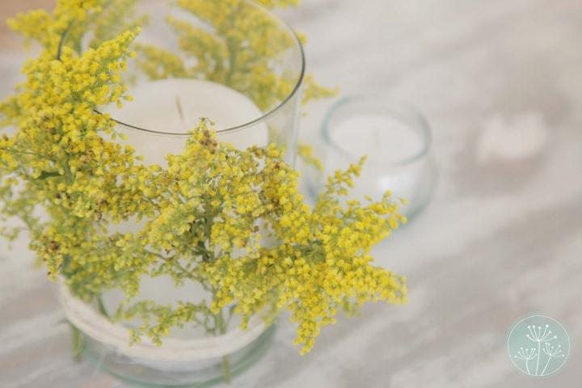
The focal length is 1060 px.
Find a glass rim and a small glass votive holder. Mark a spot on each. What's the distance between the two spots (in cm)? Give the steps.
Glass rim: pixel (386, 103), depth ≈ 56.9 cm
Small glass votive holder: pixel (381, 147), depth ≈ 55.1 cm
Offset across the image ≈ 2.5 cm
Depth offset = 56.9 − 55.1 = 1.8 cm
Total distance = √(offset across the image² + depth offset²) = √(2.5² + 1.8²) = 3.1 cm
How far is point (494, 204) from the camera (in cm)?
54.7
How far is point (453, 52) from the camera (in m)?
0.630
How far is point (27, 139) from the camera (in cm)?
37.4
